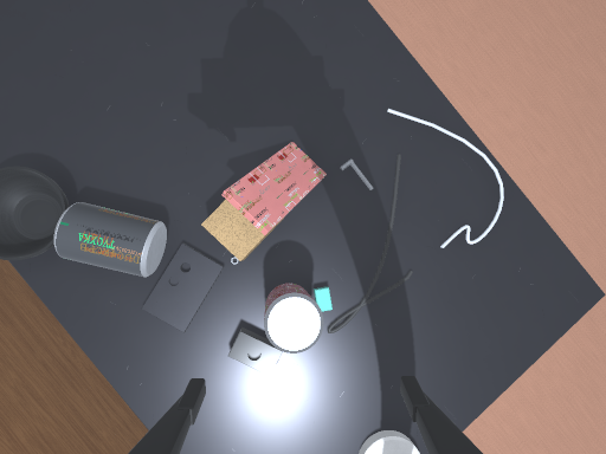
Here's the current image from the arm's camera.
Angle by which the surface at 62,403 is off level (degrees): 90 degrees
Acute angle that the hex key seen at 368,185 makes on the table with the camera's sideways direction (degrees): 52 degrees
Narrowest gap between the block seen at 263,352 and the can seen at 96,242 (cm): 13.8 cm
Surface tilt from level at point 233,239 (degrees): 0 degrees
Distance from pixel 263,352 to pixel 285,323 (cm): 11.5 cm
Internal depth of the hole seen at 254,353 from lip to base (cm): 0.6 cm
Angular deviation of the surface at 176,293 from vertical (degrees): 90 degrees
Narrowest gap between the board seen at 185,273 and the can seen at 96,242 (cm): 1.1 cm
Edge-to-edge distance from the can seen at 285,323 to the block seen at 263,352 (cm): 2.1 cm
